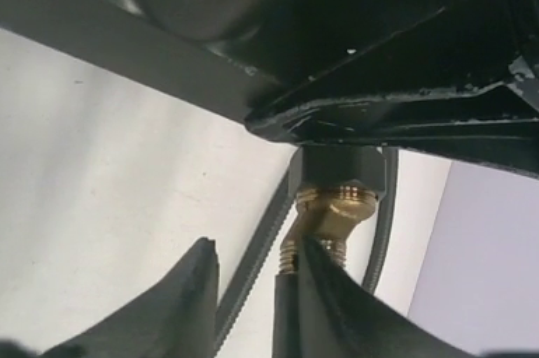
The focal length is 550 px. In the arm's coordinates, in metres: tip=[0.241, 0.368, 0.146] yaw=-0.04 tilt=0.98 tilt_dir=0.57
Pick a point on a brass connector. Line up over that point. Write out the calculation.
Brass connector: at (331, 214)
Spot straight below the gripper: (18, 152)
Gap right in the image ≈ 0.023 m
Gap up in the image ≈ 0.004 m
Image right, in the arm's axes = (cos(yaw), sin(yaw)) = (cos(-0.04), sin(-0.04)) = (0.999, -0.040)
Image up, in the arm's axes = (-sin(yaw), cos(yaw)) = (0.040, 0.999)
Move = gap right × image right + gap up × image up = 0.023 × (0.999, -0.040) + 0.004 × (0.040, 0.999) = (0.023, 0.003) m
New position = tip + move = (0.241, 0.368) + (0.023, 0.003) = (0.264, 0.371) m
Distance to move = √(0.023² + 0.003²) = 0.023 m
Lined up to begin with (within 0.02 m)? 0.023 ≥ 0.02, so no
